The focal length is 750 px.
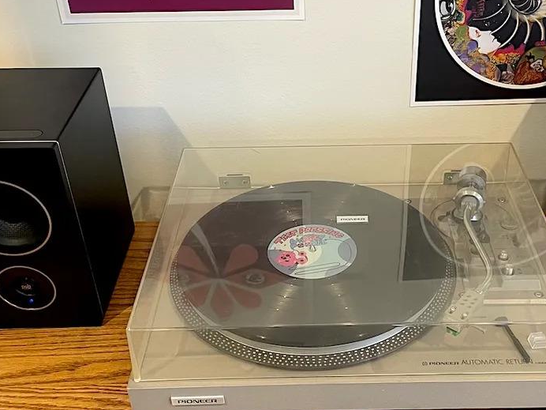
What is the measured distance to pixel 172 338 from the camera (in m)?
0.89

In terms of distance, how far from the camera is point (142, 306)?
912 mm

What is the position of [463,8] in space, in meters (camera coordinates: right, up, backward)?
(0.27, 0.28, -1.06)

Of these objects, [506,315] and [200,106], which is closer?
[506,315]

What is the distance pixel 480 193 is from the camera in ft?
3.46

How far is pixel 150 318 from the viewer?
899 millimetres

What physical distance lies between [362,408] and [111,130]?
1.79ft

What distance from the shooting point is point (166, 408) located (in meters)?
0.88

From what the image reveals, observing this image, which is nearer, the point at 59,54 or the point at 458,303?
the point at 458,303

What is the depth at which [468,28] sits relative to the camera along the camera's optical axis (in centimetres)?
107

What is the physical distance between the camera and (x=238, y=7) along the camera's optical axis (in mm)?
1073

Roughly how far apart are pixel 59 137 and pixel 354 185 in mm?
418

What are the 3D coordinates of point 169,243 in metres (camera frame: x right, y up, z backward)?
(-0.14, -0.05, -1.03)

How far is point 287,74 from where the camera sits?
1.14 meters

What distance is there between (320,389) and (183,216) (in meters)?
0.34

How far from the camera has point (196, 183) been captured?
1124 millimetres

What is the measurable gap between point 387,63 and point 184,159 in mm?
338

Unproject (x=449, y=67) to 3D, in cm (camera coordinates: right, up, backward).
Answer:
(26, 20, -111)

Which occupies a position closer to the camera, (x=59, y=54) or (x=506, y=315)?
(x=506, y=315)

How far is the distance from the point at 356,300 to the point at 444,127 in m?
0.40

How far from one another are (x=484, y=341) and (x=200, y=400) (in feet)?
1.10
